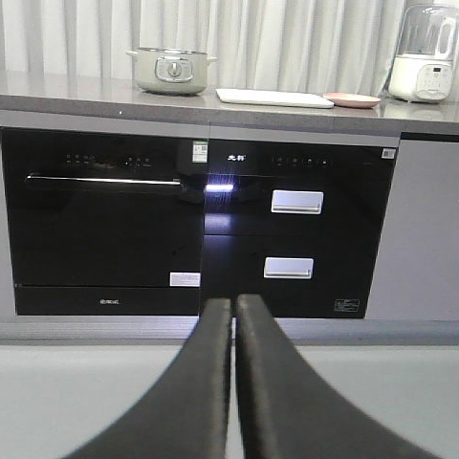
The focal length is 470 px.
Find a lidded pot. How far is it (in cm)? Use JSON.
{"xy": [172, 72], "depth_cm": 148.0}
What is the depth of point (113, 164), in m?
1.389
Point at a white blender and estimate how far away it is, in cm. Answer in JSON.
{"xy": [425, 56], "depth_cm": 179.5}
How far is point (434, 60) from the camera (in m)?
1.786
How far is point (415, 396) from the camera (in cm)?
152.7
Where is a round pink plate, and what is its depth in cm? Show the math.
Position in the image: (353, 100)
Endpoints: (326, 98), (378, 103)
Apparent size = √((378 − 326)² + (103 − 98)²) = 52 px
Actual size ≈ 17.3 cm
Depth = focal length × actual size / apparent size = 470 × 17.3 / 52 = 156.4 cm
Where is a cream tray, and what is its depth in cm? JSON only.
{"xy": [274, 98], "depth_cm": 162.5}
